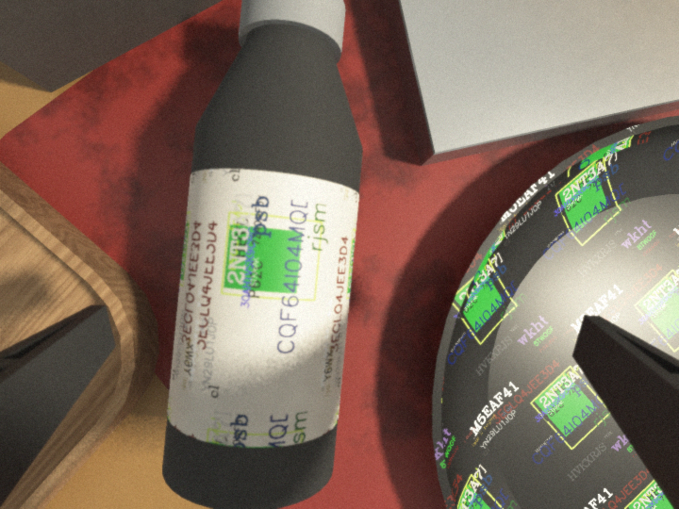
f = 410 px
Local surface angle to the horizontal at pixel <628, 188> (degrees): 27°
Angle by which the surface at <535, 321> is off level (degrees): 0°
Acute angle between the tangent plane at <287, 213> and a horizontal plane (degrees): 12°
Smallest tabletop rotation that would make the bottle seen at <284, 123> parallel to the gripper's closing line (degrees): 86°
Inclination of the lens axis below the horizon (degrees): 87°
